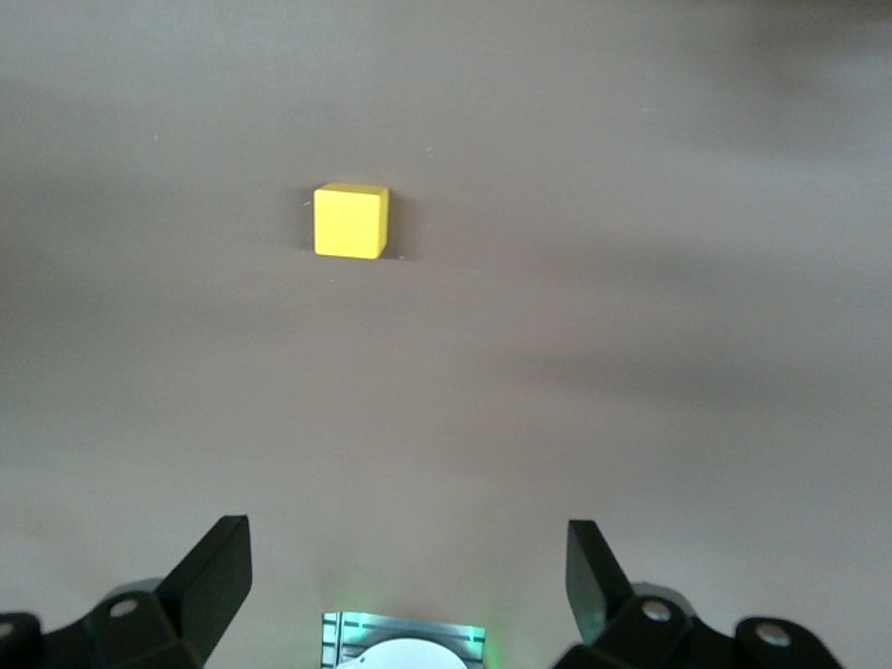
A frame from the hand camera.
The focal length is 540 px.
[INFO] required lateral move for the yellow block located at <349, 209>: Left
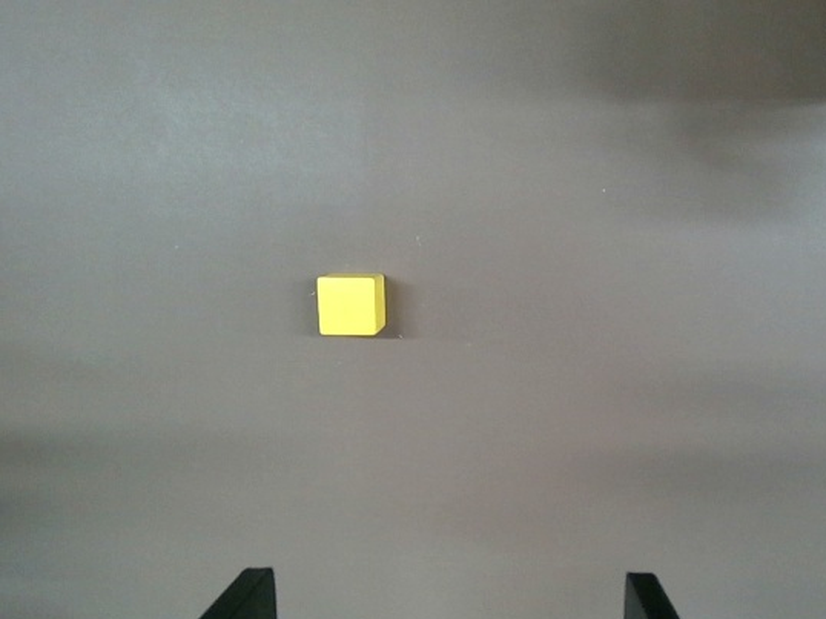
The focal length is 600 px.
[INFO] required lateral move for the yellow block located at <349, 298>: Left
